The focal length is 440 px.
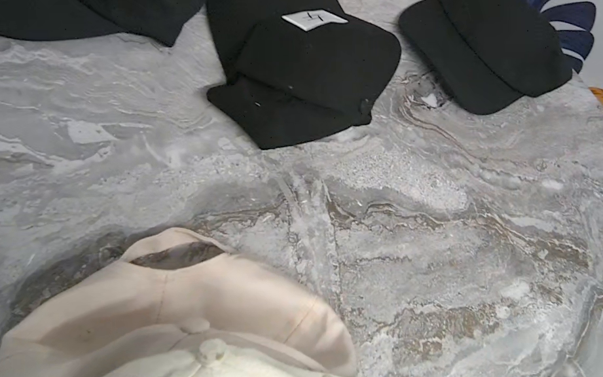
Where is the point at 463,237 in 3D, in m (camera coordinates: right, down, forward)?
(0.168, 0.046, 0.438)

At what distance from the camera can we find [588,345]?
423mm

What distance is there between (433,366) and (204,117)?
0.953ft

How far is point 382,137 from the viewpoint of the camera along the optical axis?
0.466 m

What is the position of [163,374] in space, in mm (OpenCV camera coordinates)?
(-63, 81, 222)

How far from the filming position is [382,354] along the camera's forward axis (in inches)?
14.45

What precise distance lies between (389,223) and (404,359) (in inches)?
4.54

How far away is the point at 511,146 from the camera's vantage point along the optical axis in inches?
20.28

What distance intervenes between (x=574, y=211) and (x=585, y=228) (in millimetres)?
21

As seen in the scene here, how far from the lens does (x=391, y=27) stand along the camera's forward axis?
0.546 meters

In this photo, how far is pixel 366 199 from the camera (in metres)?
0.428

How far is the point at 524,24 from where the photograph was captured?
0.502 meters

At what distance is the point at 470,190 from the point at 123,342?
35.9cm

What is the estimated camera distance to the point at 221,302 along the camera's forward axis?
0.313 meters

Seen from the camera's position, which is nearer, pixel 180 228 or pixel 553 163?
pixel 180 228

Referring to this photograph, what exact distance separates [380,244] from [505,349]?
0.484ft

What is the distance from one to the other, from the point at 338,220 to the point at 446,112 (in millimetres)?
205

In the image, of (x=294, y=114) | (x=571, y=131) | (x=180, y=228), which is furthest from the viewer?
(x=571, y=131)

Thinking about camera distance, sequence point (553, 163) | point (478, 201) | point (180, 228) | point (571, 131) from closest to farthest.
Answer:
point (180, 228) → point (478, 201) → point (553, 163) → point (571, 131)

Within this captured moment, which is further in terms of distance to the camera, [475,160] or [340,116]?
[475,160]

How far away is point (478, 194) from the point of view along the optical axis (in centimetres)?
46.8

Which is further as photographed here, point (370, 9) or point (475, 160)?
point (370, 9)

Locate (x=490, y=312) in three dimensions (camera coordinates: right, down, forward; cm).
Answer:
(18.3, 11.0, 41.0)
